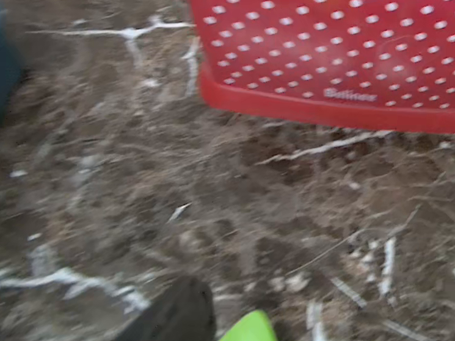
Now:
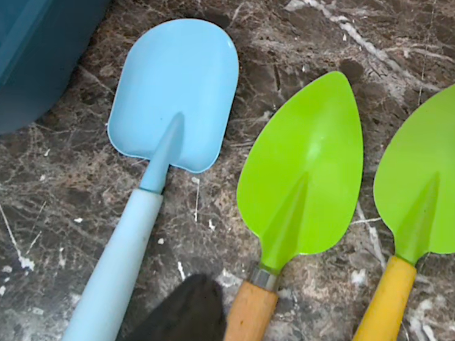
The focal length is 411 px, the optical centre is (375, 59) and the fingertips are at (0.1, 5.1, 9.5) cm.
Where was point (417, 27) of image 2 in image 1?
[203, 274]
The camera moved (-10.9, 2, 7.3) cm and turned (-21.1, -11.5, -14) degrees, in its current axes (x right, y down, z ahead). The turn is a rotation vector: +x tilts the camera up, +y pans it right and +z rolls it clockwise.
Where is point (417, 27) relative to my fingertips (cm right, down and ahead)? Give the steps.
Same point in image 1: (203, 274)
Lens distortion: small
Without the rotation = (203, 274) rotated by (21.1, 11.5, 14) degrees = (282, 69)
Parallax in x = 282 - 417 = -135 px
Pixels from centre = 282 - 375 = -93 px
Depth = (focal length * move right - pixels from centre * move ahead) / parallax = (411 * (-10.9) - (-93) * 7.3) / (-135) = (-4479.9 - (-678.9)) / (-135) = -3801 / (-135) = 28.2 cm
Right of the camera: about 2.9 cm
Down from the camera: about -2.0 cm
Offset = (right, down, depth) - fingertips = (2.9, -2.0, 28.2) - (0.1, 5.1, 9.5) = (2.8, -7.1, 18.7) cm
Between the fingers? no
